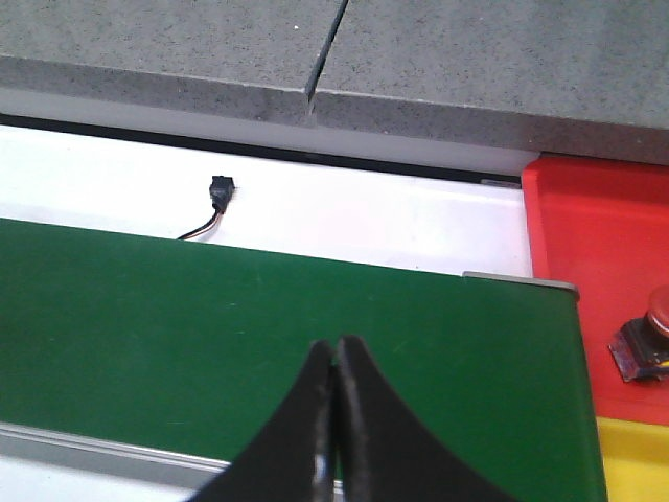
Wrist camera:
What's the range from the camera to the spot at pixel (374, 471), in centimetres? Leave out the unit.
6.5
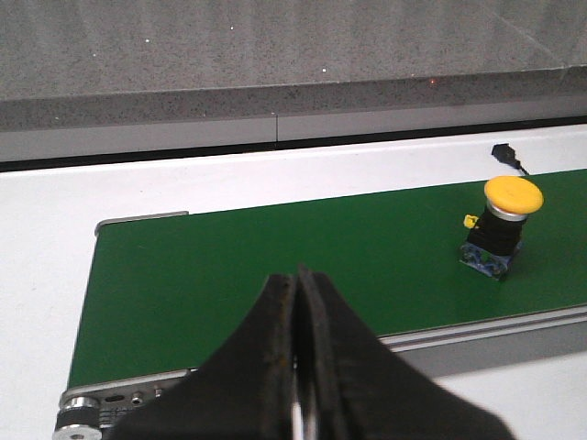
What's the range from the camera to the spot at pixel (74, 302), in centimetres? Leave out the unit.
41.4
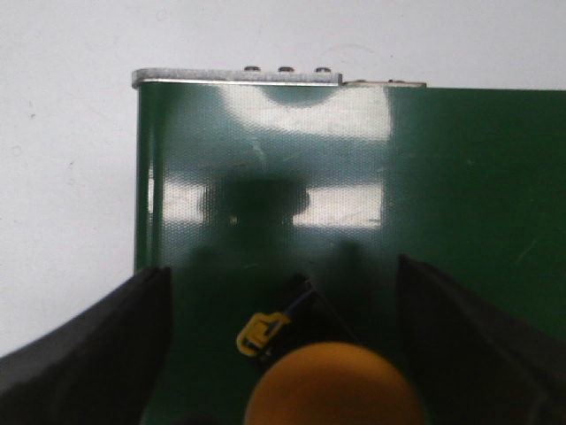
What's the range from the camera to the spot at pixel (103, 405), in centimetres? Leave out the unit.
8.4
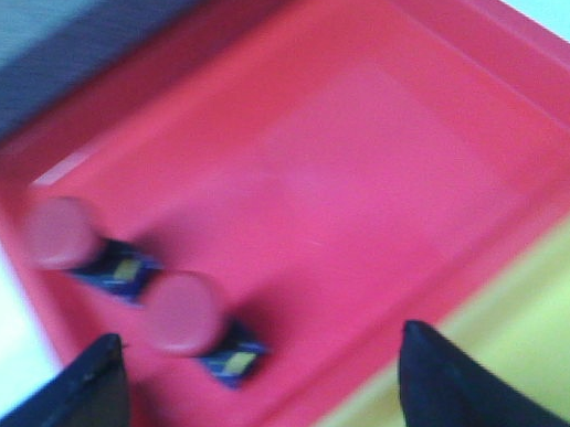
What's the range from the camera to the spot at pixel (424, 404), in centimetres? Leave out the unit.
10.0
